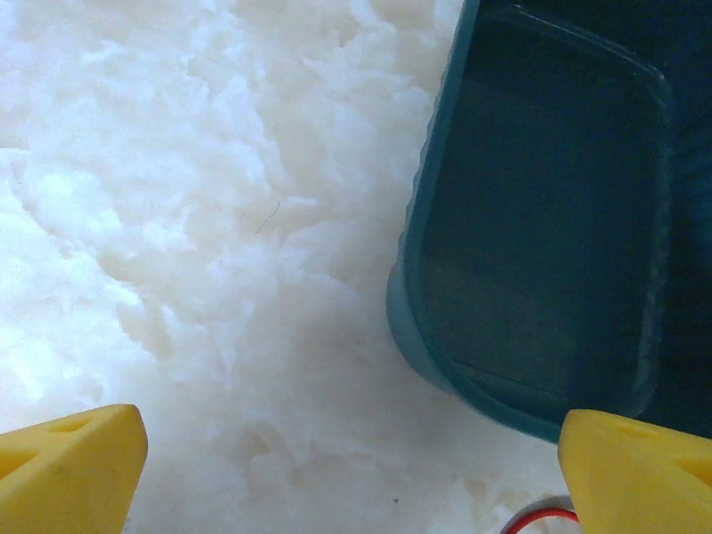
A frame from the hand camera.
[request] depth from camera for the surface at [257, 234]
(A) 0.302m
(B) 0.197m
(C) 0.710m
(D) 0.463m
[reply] B
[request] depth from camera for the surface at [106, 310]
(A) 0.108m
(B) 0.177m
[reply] B
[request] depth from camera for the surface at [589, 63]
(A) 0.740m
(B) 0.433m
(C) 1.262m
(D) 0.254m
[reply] D
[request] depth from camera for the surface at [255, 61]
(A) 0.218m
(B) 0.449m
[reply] A
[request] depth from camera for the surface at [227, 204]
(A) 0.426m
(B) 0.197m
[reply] B
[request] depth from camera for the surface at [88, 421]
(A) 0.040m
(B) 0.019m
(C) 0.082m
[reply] C
